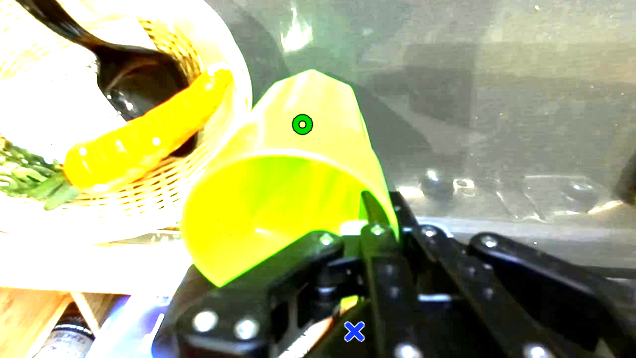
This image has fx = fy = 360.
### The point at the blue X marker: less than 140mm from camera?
yes

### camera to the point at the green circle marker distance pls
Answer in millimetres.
About 141mm from the camera.

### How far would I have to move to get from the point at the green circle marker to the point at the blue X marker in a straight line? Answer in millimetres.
Best guess: 81mm.

